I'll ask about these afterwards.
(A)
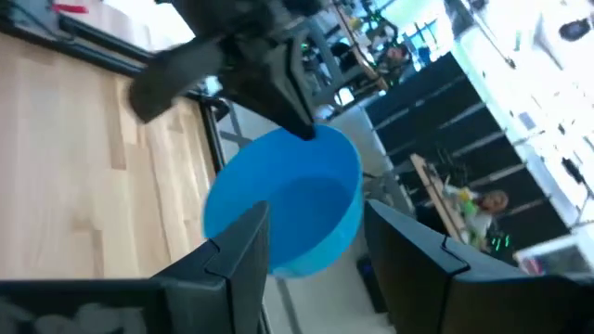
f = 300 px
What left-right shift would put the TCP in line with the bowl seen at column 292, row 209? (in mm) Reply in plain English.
My estimate is 13 millimeters to the left.
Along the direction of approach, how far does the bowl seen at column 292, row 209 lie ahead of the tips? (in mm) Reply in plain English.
116 millimeters in the pointing direction.
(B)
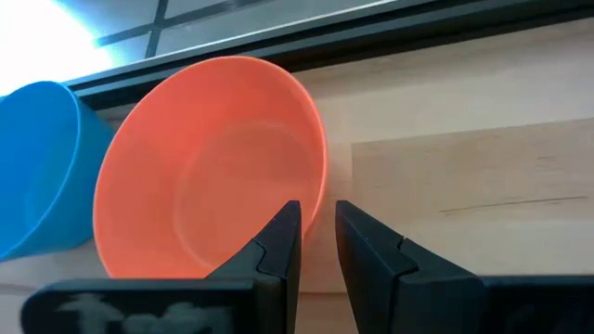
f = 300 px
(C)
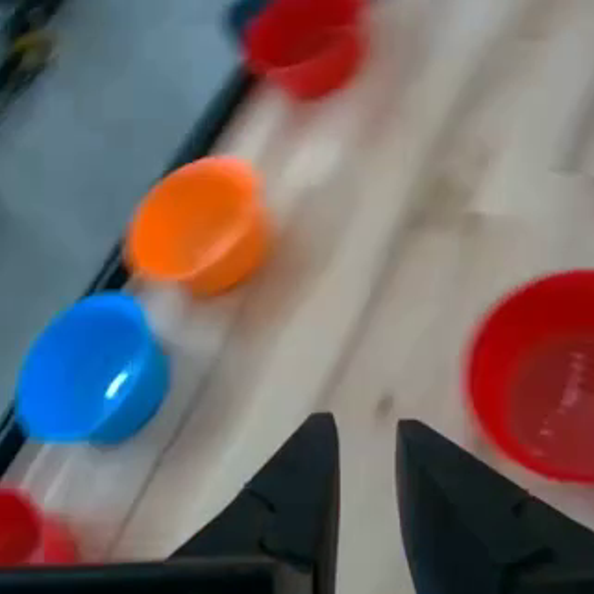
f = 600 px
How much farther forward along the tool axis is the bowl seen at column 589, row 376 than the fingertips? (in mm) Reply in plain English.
I'd say 218 millimeters.
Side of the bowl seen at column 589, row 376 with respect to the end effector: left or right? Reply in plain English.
Right.
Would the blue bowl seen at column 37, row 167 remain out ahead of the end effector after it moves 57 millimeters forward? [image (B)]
yes
